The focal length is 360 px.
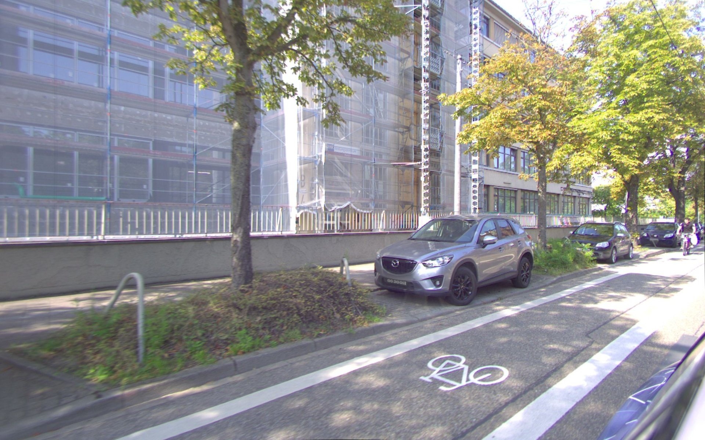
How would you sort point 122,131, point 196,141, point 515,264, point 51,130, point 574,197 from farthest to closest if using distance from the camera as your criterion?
point 574,197, point 196,141, point 122,131, point 51,130, point 515,264

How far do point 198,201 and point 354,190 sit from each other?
7552 mm

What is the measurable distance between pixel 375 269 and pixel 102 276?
542 cm

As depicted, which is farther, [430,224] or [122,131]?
[122,131]

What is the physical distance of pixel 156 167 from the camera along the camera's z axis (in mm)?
14556

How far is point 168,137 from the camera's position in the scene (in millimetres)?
14808

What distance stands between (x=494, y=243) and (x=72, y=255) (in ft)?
26.9

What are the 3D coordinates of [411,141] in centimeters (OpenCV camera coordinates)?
(393, -442, 2246)

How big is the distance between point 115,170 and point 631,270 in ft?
61.3

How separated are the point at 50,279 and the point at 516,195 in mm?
39387

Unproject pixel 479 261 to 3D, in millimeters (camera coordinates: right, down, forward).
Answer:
(2513, 854, 6972)

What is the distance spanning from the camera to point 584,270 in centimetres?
1058

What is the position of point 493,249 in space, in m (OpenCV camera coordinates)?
(2.92, 0.65, 7.30)

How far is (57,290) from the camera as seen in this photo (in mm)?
6697

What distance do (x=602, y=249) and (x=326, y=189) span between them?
1090 centimetres

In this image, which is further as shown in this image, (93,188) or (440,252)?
(93,188)

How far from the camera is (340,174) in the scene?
16663mm

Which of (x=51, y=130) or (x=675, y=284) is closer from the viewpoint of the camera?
(x=675, y=284)

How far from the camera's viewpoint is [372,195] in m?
18.0

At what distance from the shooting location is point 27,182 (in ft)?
39.5

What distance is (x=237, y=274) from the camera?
351 inches

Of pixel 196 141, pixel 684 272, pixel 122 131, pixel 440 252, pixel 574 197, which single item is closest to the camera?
pixel 440 252

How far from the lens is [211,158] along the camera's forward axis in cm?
1607
